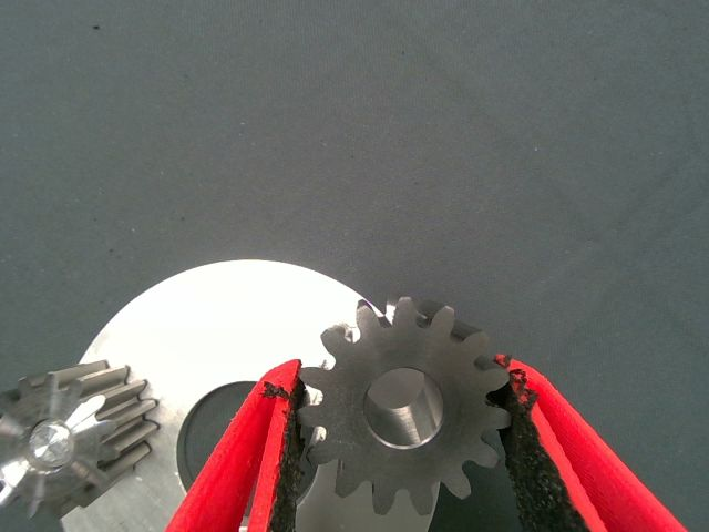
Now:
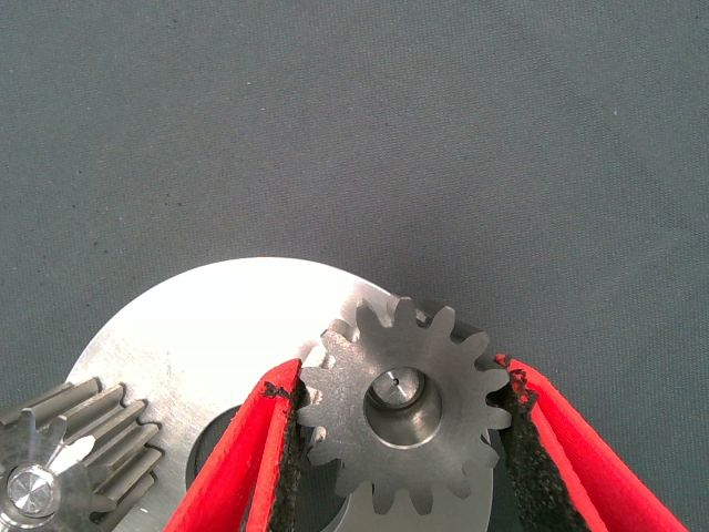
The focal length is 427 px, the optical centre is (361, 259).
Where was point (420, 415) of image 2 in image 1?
moved
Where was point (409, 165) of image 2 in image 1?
[370, 189]
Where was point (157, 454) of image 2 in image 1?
[153, 426]
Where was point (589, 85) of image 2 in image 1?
[514, 128]
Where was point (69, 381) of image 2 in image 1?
[82, 363]
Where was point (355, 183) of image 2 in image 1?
[326, 203]
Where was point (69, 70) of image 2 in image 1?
[100, 112]
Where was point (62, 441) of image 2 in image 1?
[78, 399]
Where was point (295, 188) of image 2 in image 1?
[277, 207]
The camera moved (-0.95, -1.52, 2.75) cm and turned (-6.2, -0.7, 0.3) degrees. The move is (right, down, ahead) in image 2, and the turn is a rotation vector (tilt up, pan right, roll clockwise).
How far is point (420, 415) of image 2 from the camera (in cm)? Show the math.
Match in image 1: it moved, so can't triangulate
Estimated depth ≈ 8.7 cm
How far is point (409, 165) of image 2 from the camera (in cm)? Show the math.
Match in image 1: (370, 189)
Lens distortion: small
Without the rotation = (370, 189) rotated by (6.2, 0.7, -0.3) degrees = (375, 140)
Shift in x = 375 - 409 = -34 px
Pixels from centre = 375 - 361 = 14 px
Depth = (focal length × move right - pixels from centre × move ahead) / shift = (427 × (-0.95) - 14 × 2.75) / (-34) = (-405.65 - 38.5) / (-34) = -444.15 / (-34) = 13.1 cm
